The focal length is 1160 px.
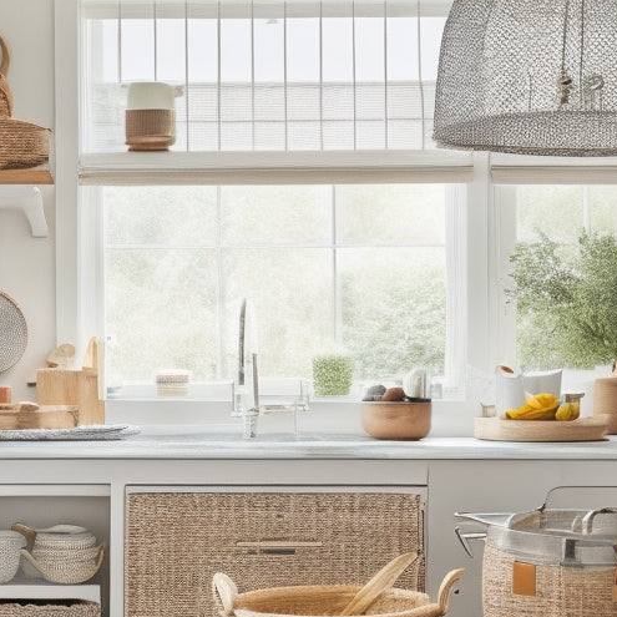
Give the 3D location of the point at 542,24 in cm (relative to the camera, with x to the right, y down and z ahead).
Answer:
(44, -53, 221)

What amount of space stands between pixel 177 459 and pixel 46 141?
1.23m

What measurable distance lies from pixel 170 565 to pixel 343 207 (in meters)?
1.54

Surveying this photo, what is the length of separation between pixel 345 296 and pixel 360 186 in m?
0.41

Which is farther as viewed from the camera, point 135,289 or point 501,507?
point 135,289

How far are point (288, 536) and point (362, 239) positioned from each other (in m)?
1.30

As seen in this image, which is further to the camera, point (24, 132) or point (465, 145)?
point (24, 132)

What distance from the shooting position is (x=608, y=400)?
410 centimetres

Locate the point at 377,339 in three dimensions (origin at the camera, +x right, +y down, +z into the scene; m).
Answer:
(0.25, 0.12, 4.30)

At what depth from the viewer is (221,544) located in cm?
346

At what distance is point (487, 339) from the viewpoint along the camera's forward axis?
4.26 metres

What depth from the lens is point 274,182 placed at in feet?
13.8

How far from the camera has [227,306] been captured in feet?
14.1

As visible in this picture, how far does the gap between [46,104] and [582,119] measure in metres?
2.27

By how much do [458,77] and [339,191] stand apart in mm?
2016

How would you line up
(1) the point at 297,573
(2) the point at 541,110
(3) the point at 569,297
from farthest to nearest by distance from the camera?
(3) the point at 569,297
(1) the point at 297,573
(2) the point at 541,110

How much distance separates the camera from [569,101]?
221 cm

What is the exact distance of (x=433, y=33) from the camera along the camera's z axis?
4351 mm

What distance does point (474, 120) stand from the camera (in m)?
2.33

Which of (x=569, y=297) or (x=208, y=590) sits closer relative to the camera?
(x=208, y=590)

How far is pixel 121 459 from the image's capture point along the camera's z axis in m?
3.47

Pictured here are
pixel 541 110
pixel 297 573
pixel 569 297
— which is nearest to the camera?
pixel 541 110

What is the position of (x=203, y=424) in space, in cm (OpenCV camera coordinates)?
(-38, 42, 418)
